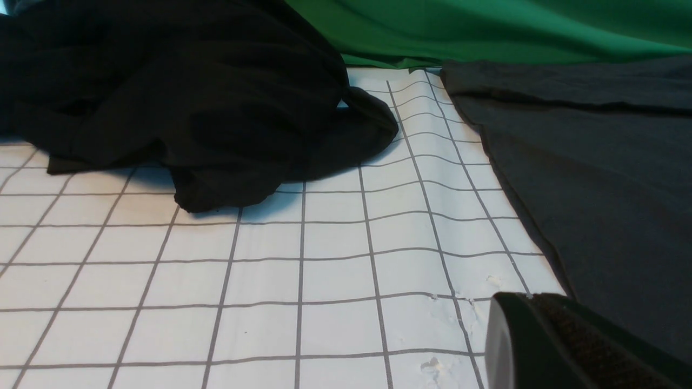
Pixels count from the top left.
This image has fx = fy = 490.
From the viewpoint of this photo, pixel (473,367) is 26.1cm away.
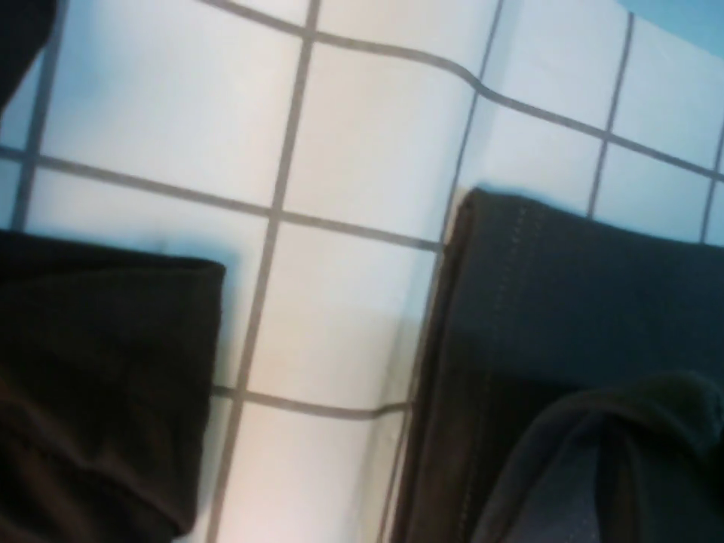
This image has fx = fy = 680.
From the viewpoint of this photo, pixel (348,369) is 15.3cm away.
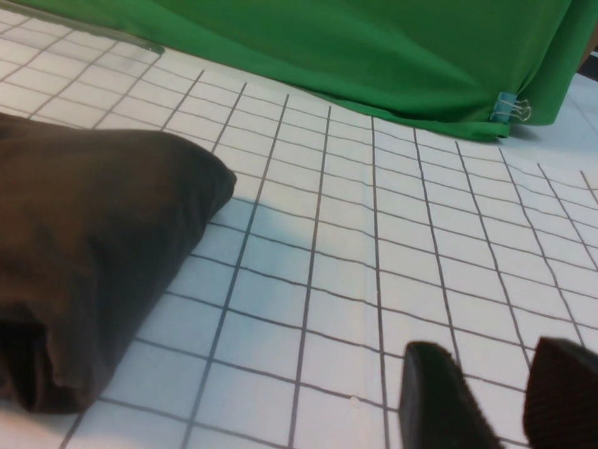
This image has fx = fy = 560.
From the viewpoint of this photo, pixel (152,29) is 64.7cm away.
